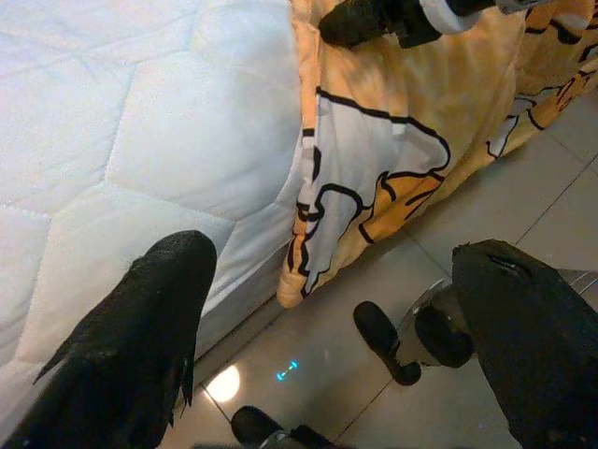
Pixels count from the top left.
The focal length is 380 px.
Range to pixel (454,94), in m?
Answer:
It's 0.334 meters away.
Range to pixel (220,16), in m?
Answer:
It's 0.259 meters away.
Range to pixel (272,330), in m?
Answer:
It's 0.756 meters away.
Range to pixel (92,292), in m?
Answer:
It's 0.216 meters away.
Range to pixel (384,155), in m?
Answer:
It's 0.327 meters away.
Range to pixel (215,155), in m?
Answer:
It's 0.241 meters away.
